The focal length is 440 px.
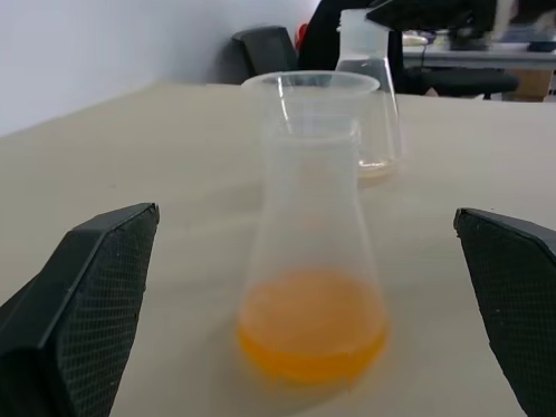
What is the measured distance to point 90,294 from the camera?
6.6 centimetres

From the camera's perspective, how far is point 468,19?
346 millimetres

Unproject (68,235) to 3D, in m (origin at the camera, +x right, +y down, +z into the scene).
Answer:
(-0.035, 0.005, 0.074)

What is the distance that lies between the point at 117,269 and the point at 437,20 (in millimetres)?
361

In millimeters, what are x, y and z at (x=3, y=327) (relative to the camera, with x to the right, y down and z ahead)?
(-36, 16, 58)

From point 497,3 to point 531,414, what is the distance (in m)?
0.348

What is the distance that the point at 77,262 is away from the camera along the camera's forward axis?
6.7 cm

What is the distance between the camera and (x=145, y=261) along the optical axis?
94 mm

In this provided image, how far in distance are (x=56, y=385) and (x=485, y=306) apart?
76 mm

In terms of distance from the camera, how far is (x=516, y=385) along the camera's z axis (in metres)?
0.077

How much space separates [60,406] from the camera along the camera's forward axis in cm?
6.1

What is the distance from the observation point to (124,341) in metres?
0.081

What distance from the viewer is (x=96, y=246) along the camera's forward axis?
0.230 feet

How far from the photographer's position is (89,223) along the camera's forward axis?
7.8 cm

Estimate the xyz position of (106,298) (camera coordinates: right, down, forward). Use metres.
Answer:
(-0.028, 0.015, 0.072)
